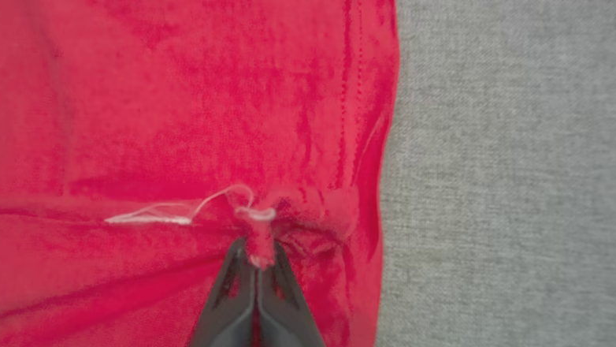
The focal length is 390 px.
From the lens, the spot at (212, 169) is about 5.0 inches away.
Relative to the camera, the spot at (232, 121) sits at a depth of 5.2 inches.
The spot at (383, 69) sits 5.3 inches from the camera.
The range from the camera to the spot at (273, 120) is 5.2 inches.
